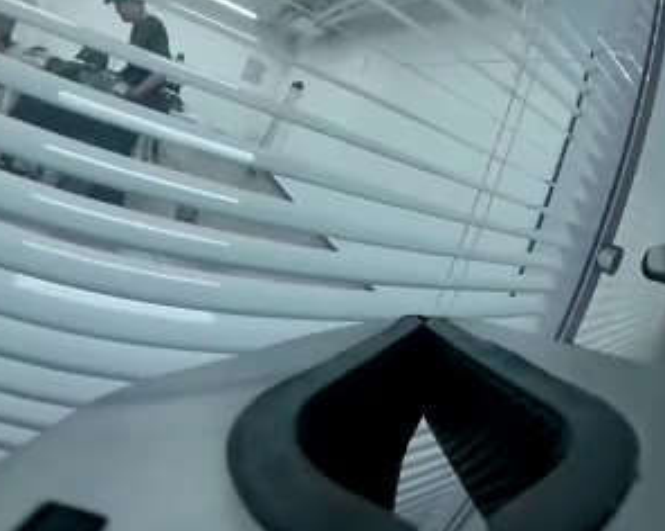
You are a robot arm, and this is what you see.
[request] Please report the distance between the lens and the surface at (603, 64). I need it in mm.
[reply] Approx. 192 millimetres.
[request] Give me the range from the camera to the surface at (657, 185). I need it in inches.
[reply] Approx. 13.8 inches.
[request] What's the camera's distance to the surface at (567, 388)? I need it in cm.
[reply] Approx. 6.4 centimetres.
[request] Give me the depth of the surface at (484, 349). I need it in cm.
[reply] Approx. 8.9 centimetres.
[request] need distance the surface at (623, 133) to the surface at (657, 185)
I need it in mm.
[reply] Approx. 244 millimetres.
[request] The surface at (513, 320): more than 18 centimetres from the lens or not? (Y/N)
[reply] Y.
